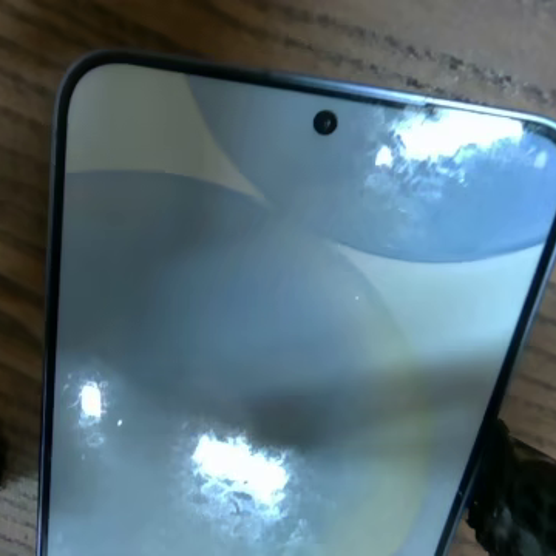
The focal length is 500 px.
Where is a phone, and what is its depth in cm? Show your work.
Position in the image: (309, 223)
Edges: (46, 302), (529, 324)
Span in pixels = sqrt((529 - 46)**2 + (324 - 302)**2) = 484 px
Actual span ~ 8.1 cm
Depth = focal length * actual span / span in pixels = 500 * 8.1 / 484 = 8.4 cm
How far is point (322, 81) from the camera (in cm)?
7.5
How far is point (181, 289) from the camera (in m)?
0.082
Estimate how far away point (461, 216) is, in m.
0.077
